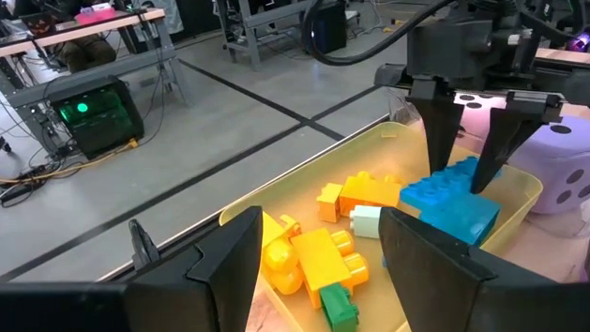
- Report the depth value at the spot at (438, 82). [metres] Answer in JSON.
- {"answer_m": 0.253}
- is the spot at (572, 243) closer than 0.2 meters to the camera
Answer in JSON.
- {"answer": false}
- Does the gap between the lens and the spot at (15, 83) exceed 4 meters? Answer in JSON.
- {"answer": false}
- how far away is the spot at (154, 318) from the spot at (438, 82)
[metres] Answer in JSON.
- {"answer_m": 0.270}
